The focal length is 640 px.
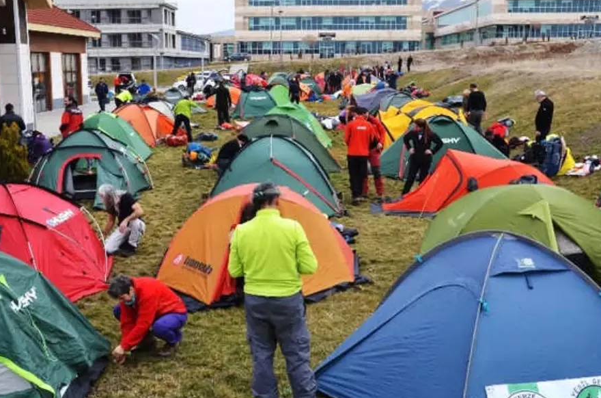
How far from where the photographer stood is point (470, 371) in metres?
4.75

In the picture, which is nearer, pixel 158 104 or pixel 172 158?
pixel 172 158

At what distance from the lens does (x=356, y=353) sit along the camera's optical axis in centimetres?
542

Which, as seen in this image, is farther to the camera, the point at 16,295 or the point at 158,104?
the point at 158,104

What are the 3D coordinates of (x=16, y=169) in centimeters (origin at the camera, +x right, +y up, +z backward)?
(-567, 60, -1251)

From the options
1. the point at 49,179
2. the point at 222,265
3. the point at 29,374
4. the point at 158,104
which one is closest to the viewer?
the point at 29,374

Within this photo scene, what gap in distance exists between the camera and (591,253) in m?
8.02

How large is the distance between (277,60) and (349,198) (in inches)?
2445

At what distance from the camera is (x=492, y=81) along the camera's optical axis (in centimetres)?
3302

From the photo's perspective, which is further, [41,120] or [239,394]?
[41,120]

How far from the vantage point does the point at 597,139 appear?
55.3 feet

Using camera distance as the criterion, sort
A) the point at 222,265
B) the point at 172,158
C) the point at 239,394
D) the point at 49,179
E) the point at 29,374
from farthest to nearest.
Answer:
the point at 172,158
the point at 49,179
the point at 222,265
the point at 239,394
the point at 29,374

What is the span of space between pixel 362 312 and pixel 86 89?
1223 inches

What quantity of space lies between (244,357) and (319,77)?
131 feet

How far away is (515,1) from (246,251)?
8206 cm

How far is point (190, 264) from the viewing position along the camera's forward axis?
7934 mm

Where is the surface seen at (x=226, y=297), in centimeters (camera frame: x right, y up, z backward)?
(-90, -119, -774)

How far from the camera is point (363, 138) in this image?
12.2 m

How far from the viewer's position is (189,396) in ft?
18.6

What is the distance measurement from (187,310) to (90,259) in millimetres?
1734

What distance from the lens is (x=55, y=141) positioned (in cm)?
1977

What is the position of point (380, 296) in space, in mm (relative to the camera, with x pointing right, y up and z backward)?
(980, -1205, -7969)

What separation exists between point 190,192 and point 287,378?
27.4ft
